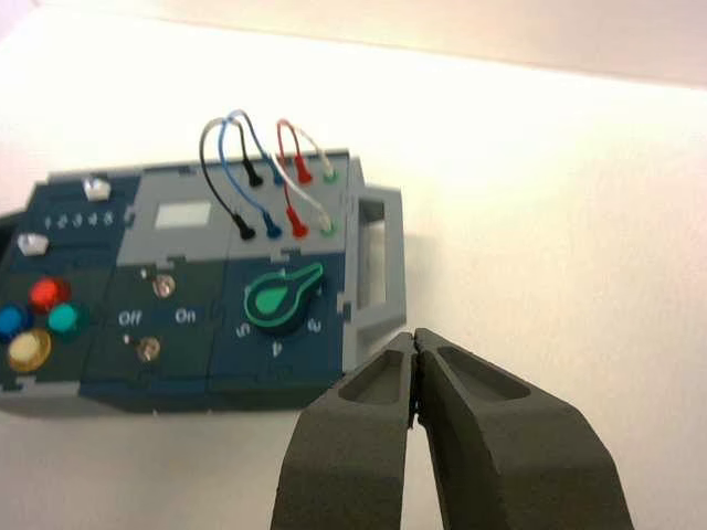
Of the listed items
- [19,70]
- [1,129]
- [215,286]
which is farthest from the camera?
[19,70]

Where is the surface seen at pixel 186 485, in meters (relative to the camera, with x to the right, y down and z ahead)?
(-0.138, 0.183, 0.400)

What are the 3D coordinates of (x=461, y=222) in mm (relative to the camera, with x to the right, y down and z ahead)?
(112, -44, 481)

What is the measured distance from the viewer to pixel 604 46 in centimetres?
52.1

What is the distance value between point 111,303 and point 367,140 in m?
0.321

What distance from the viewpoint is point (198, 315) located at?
377 mm

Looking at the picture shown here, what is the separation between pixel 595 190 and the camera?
1.552 feet

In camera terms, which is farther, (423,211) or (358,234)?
(423,211)

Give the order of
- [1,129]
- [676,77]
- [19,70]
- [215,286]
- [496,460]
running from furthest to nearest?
[19,70] → [1,129] → [676,77] → [215,286] → [496,460]

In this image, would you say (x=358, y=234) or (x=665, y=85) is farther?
(x=665, y=85)

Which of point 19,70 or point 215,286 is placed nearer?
point 215,286

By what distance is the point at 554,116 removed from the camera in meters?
0.529

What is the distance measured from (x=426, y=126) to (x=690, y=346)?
35.4cm

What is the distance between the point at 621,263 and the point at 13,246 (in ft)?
1.837

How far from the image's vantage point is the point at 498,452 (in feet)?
0.233

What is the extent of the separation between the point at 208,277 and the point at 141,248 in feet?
0.238

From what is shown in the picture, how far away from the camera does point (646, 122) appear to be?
50.5 centimetres

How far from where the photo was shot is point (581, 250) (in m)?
0.444

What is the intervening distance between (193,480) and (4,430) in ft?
0.638

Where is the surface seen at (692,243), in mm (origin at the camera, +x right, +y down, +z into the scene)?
(328, -21, 428)

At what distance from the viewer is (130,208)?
443 mm

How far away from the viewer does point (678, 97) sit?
51.5cm

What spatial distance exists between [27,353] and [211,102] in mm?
384
